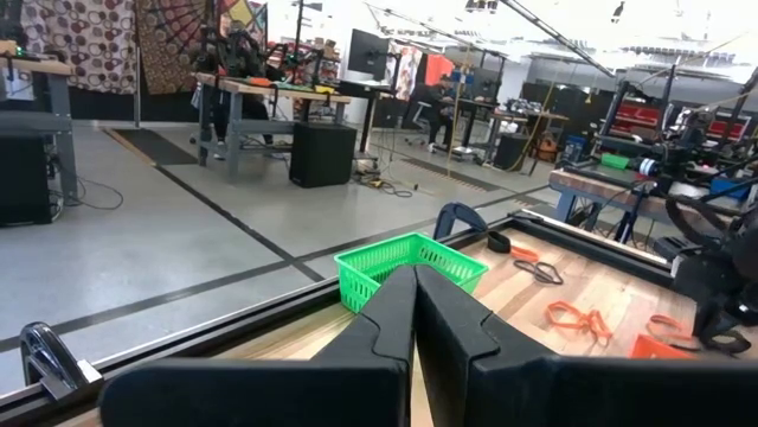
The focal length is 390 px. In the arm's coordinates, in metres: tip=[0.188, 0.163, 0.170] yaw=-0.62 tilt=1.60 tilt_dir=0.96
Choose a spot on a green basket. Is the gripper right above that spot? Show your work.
Green basket: pixel (361, 280)
Where the gripper would land: below the image
Offset right in the image: about -0.011 m
Offset up in the image: about 0.246 m
Image right, in the arm's axes = (cos(yaw), sin(yaw)) = (cos(-0.62), sin(-0.62)) = (0.814, -0.581)
Image up, in the arm's axes = (-sin(yaw), cos(yaw)) = (0.581, 0.814)
Move = offset right * image right + offset up * image up = -0.011 * (0.814, -0.581) + 0.246 * (0.581, 0.814) = (0.134, 0.207) m
Target = tip + move = (0.188, 0.163) + (0.134, 0.207) = (0.322, 0.370) m
Length of the move = sqrt(0.134^2 + 0.207^2) = 0.247 m
Lined up (within 0.02 m)? 0.247 >= 0.02, so no
